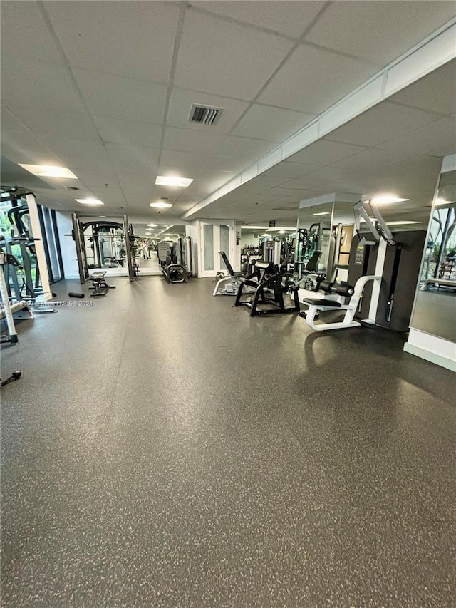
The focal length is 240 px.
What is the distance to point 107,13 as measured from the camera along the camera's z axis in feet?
4.63

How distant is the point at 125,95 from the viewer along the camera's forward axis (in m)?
2.16

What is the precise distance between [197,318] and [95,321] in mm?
1817

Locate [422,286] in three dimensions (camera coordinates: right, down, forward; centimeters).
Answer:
(246, -23, 303)

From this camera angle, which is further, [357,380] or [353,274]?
[353,274]

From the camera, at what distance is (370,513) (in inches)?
48.5

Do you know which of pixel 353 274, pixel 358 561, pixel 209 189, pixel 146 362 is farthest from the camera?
pixel 209 189

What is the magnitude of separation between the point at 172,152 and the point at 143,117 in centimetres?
99

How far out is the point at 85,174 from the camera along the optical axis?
183 inches

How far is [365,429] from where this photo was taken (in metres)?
1.81

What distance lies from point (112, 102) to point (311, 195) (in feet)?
14.9

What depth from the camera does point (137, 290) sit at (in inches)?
290

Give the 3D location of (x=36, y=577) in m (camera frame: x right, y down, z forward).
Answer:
(-0.78, 1.12, 0.98)

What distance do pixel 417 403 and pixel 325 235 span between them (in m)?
4.79

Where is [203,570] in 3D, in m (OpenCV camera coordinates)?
(-0.10, 1.12, 1.01)

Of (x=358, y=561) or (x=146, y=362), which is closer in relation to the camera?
(x=358, y=561)

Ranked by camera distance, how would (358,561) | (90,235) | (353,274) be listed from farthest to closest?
(90,235), (353,274), (358,561)

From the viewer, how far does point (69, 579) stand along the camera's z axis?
0.97m

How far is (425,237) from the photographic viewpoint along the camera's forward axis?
3.33 meters

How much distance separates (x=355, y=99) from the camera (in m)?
2.07

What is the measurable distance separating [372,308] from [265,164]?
3053 mm

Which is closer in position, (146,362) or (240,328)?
(146,362)

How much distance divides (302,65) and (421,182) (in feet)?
12.9
